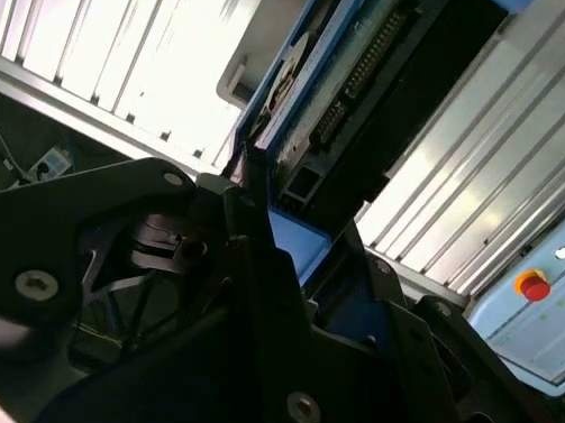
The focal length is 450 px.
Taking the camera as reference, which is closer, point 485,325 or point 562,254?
point 562,254

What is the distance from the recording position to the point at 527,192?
0.529 m

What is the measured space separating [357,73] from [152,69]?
37.6 centimetres

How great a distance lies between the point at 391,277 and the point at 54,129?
55.39 inches

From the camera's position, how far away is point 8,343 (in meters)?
0.061

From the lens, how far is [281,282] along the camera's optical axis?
8.7 centimetres

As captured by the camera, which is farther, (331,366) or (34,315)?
(331,366)

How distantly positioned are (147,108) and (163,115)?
17mm

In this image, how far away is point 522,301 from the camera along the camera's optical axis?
552 mm

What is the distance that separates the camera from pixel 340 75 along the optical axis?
0.125m

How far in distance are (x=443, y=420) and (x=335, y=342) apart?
0.023 m

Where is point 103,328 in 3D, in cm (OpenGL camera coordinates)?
(-62.8, -41.1, -152.9)

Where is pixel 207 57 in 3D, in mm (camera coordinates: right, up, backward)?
(-75, 153, -443)

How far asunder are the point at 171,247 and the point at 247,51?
36.6 cm

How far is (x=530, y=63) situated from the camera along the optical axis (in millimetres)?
460

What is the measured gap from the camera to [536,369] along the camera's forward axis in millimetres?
622

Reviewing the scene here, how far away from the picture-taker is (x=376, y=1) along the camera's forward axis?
122 millimetres

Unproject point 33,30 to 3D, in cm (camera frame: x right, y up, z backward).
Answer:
(-24.3, 17.6, -42.3)

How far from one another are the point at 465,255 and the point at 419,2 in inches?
20.08

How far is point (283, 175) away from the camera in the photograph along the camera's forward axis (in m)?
0.135

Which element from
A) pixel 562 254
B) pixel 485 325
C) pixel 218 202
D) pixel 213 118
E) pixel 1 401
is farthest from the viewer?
pixel 485 325

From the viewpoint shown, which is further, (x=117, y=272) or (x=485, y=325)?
(x=485, y=325)

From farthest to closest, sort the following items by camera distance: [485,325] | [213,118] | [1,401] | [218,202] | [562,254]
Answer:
[485,325] > [562,254] > [213,118] > [218,202] > [1,401]
